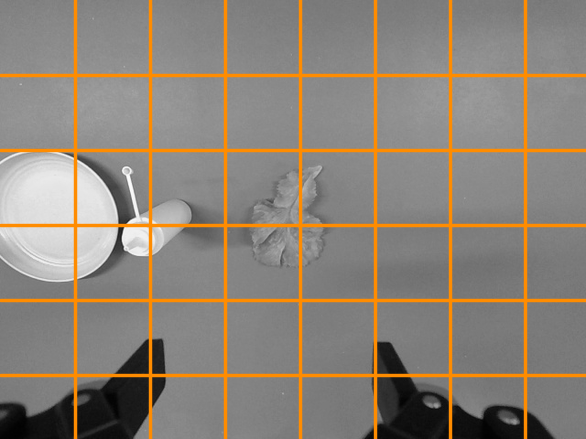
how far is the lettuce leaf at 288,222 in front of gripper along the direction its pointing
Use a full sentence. Along where the gripper points, the separation between its tips and the lettuce leaf at 288,222 is 38.3 cm.
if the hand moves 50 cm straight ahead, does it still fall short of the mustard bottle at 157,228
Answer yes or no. No
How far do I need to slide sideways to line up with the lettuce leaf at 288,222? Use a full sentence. Laterally, the lettuce leaf at 288,222 lies away from the gripper tips by 0.5 cm to the right.
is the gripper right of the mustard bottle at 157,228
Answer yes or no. Yes
